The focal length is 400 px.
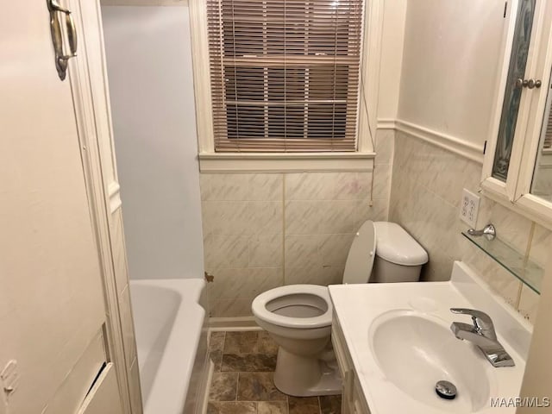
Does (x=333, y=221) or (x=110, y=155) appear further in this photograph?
(x=333, y=221)

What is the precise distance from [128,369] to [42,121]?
705mm

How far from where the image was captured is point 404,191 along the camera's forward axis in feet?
6.62

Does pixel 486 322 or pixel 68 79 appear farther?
pixel 486 322

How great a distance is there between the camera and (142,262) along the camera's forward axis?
2.30 m

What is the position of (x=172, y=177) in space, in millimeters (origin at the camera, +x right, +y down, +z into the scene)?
(-555, -159, 2152)

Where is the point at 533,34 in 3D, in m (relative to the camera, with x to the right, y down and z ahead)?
(0.64, -0.43, 1.01)

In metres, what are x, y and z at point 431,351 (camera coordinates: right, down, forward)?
(0.47, 0.44, 1.22)

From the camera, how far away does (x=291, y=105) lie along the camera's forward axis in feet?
6.86

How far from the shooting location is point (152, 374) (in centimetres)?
192

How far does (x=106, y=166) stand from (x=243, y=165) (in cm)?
121

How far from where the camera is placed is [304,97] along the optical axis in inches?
82.0

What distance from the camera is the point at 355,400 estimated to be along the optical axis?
1112 millimetres

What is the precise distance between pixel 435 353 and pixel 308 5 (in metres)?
1.63

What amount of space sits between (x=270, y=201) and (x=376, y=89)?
2.64 ft

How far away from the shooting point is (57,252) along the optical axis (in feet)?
2.36

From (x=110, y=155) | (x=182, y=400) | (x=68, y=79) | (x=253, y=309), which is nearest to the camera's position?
(x=68, y=79)

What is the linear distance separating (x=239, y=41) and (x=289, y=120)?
457 millimetres

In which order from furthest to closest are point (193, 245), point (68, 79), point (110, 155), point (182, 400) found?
point (193, 245) > point (182, 400) > point (110, 155) > point (68, 79)

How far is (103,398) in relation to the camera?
920 millimetres

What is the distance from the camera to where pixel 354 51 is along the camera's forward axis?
204 cm

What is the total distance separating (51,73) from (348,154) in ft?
5.39

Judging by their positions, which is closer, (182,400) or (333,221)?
(182,400)
